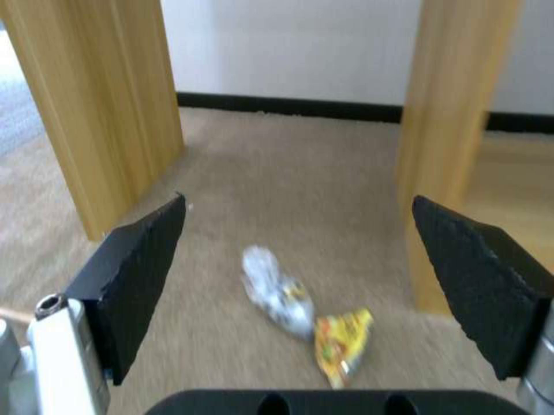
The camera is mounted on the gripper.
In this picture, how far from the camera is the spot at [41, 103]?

About 55.5 centimetres.

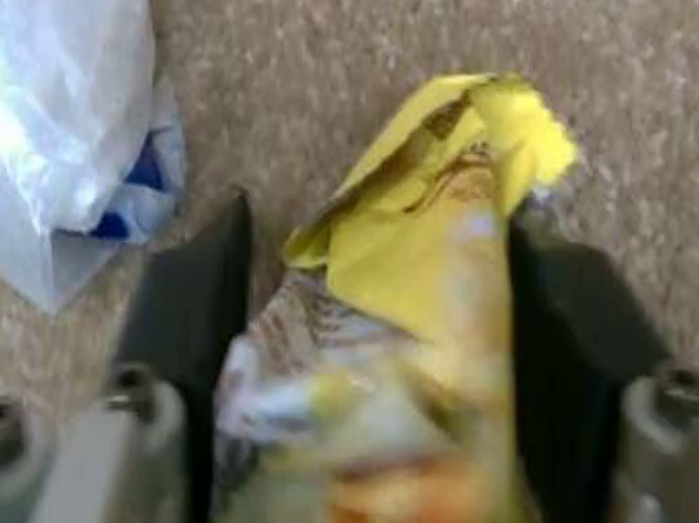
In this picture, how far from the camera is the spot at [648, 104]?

About 16.7 centimetres.

